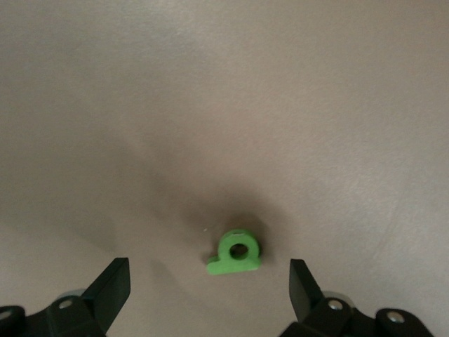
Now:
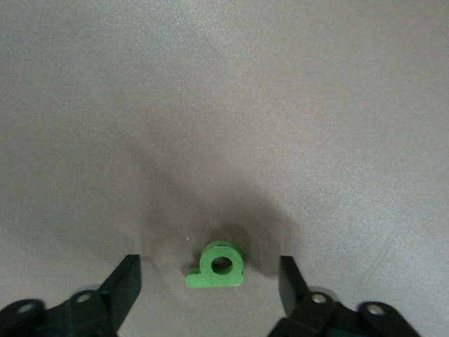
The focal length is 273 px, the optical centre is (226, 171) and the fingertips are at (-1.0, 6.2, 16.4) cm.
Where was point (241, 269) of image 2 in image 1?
[258, 254]
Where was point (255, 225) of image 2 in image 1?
[266, 212]
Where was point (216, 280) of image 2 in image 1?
[235, 266]
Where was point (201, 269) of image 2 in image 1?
[220, 257]
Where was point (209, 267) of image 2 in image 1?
[227, 254]
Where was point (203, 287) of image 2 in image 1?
[224, 273]
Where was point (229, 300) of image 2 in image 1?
[248, 284]
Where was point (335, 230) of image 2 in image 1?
[342, 210]
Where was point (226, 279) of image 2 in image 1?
[244, 264]
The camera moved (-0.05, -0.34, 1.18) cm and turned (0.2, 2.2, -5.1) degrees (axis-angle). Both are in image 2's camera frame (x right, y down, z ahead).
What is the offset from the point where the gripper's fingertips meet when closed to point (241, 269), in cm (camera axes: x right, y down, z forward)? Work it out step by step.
In image 1: (258, 254)
Lens distortion: small, but there's too little parallax to triangulate reliably
Depth by eye: about 14.6 cm
Right of the camera = (x - centre x) * depth / focal length = (241 - 226) * 14.6 / 273 = 0.8 cm
Down from the camera = (y - centre y) * depth / focal length = (269 - 171) * 14.6 / 273 = 5.2 cm
Offset = (right, down, depth) - fingertips = (0.8, 5.2, 14.6) - (-1.0, 6.2, 16.4) = (1.8, -1.0, -1.8) cm
Would closing now pinch that exact spot? maybe
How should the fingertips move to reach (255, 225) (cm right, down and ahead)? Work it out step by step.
In image 1: (266, 212)
Lens distortion: small
Without the rotation = (266, 212) rotated by (-0.2, -2.2, 5.1) degrees = (252, 216)
Parallax in y = 216 - 225 = -9 px, too small to triangulate
Depth by eye: about 15.1 cm
Right of the camera = (x - centre x) * depth / focal length = (255 - 226) * 15.1 / 273 = 1.6 cm
Down from the camera = (y - centre y) * depth / focal length = (225 - 171) * 15.1 / 273 = 3.0 cm
Offset = (right, down, depth) - fingertips = (1.6, 3.0, 15.1) - (-1.0, 6.2, 16.4) = (2.6, -3.2, -1.3) cm
Would closing now pinch that exact spot? no
